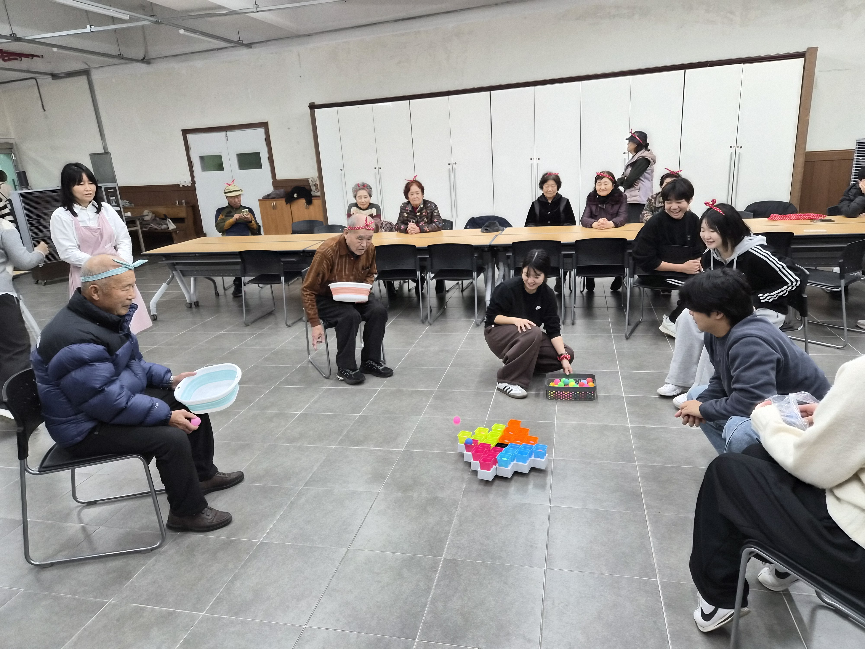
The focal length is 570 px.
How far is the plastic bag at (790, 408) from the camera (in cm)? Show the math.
Opposite edges: (767, 399), (817, 399)
Real span ~ 13.9 cm
Apparent span = 817 - 767 = 50 px
Distance = focal length * real span / apparent span = 570 * 13.9 / 50 = 158.5 cm
